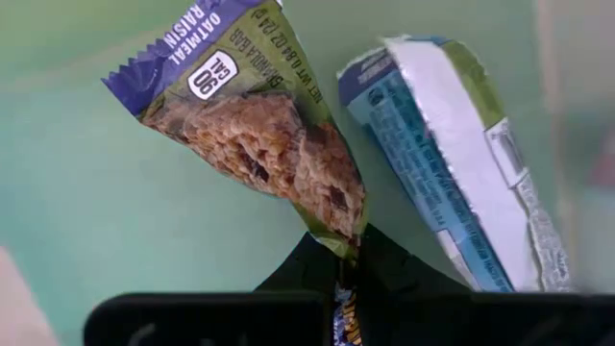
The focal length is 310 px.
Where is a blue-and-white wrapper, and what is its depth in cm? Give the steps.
Position in the image: (452, 164)
Opposite edges: (416, 207), (513, 139)
Apparent size = sqrt((513 - 416)**2 + (207 - 139)**2) = 118 px
Actual size ~ 3.4 cm
Depth = focal length * actual size / apparent size = 310 * 3.4 / 118 = 8.9 cm
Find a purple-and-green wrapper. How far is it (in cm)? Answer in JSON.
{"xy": [249, 125], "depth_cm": 7.4}
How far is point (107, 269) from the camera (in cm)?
14.6
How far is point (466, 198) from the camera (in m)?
0.088
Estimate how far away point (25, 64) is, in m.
0.123
